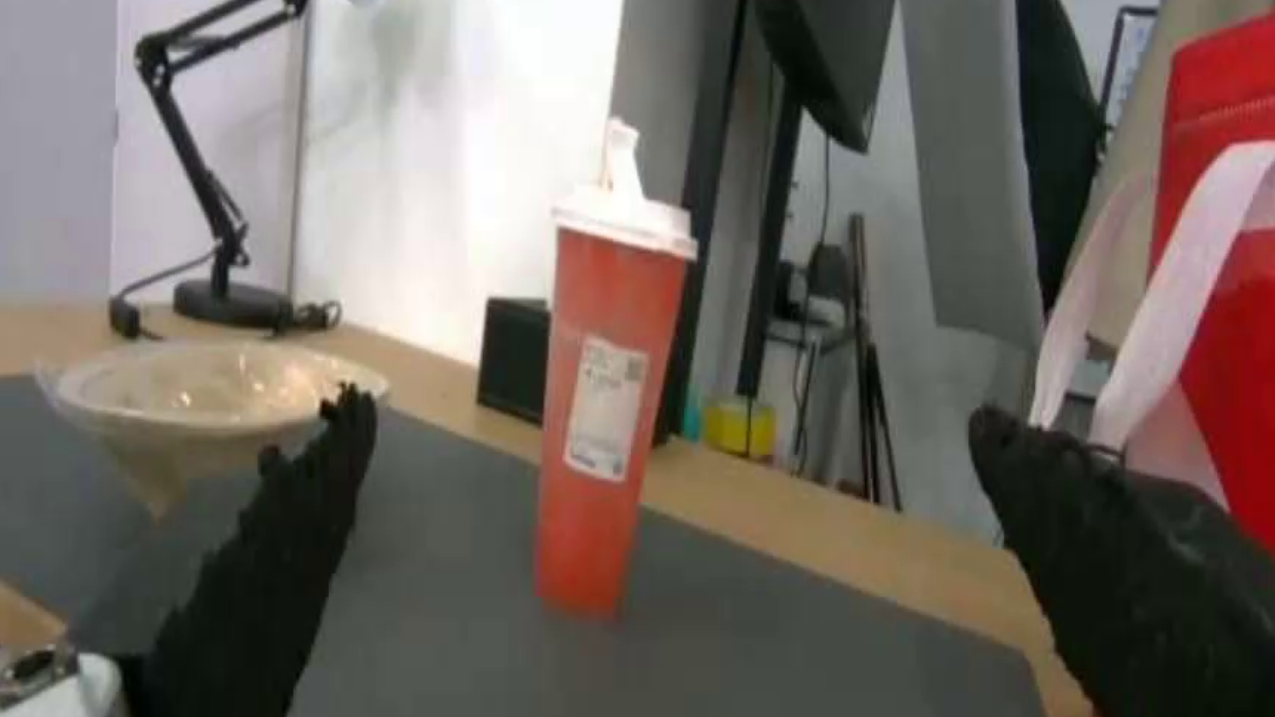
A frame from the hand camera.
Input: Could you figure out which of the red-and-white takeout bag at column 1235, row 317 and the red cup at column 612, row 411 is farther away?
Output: the red cup
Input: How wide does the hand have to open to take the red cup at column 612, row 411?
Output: 6.7 centimeters
